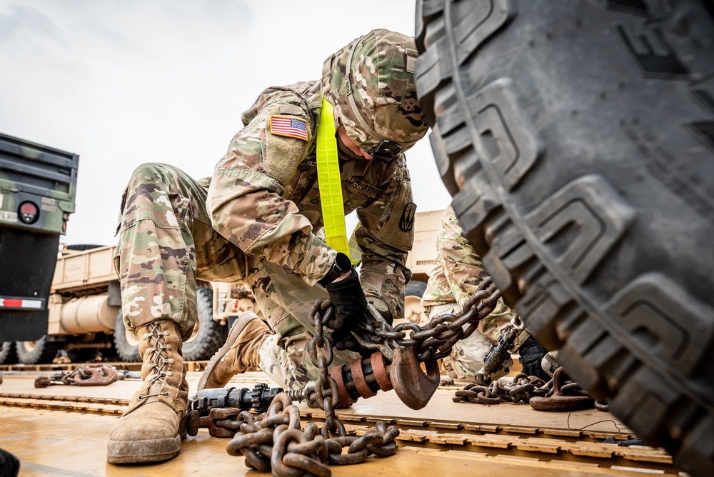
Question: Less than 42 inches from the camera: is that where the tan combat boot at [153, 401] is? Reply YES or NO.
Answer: NO.

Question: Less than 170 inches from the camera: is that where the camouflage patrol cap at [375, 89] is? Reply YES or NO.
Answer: YES.

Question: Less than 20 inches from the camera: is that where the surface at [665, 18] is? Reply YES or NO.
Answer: NO.

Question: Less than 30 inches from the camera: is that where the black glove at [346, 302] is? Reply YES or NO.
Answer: NO.

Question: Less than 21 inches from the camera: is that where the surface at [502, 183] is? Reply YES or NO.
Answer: NO.

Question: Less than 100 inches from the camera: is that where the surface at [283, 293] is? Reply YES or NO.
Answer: YES.

